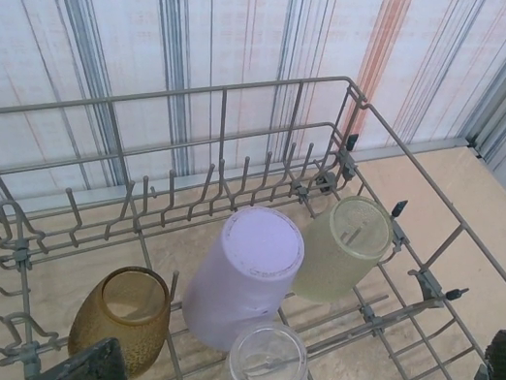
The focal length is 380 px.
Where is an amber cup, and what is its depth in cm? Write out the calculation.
Position in the image: (126, 307)
Opposite edges: (84, 302), (167, 334)
Apparent size = √((167 − 84)² + (334 − 302)²) = 89 px
Real size ≈ 6.4 cm
Depth = focal length × real size / apparent size = 380 × 6.4 / 89 = 27.3 cm
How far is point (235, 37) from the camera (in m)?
0.417
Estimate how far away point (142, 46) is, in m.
0.386
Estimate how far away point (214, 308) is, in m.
0.292
